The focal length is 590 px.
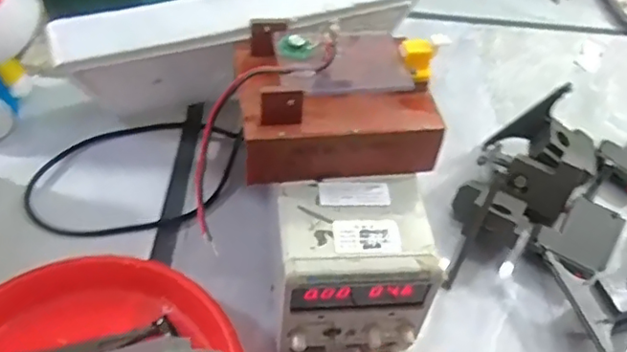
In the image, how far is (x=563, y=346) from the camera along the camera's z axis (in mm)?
592

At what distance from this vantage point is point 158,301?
59.2 centimetres

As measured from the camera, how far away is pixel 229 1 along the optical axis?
56.4 centimetres

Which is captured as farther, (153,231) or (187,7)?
(153,231)

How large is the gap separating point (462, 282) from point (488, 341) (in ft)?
0.21

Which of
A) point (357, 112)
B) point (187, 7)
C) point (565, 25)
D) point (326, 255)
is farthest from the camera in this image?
point (565, 25)

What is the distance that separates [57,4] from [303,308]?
0.57 metres

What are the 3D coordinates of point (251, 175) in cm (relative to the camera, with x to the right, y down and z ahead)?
(-5.2, 0.0, 49.7)

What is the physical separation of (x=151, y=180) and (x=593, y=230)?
494 mm

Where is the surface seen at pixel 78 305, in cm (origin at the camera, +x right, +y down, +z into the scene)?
(-22.3, 12.3, 56.8)

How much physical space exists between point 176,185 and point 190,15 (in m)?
0.21

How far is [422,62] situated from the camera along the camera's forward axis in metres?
0.51

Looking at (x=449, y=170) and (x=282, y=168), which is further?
(x=449, y=170)

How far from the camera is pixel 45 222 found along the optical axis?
0.65 m

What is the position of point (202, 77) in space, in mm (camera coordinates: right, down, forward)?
(-143, -127, 766)

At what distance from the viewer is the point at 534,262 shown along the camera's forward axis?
0.64 m

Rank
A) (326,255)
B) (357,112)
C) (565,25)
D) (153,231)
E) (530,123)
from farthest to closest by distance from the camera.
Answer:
(565,25), (530,123), (153,231), (357,112), (326,255)

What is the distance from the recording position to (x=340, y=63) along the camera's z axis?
19.83 inches

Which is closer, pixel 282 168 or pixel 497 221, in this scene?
pixel 282 168

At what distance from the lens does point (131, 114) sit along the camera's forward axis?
0.76m

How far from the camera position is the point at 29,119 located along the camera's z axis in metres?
0.79

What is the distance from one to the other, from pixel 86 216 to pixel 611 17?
0.91 metres

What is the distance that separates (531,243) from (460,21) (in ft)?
1.63
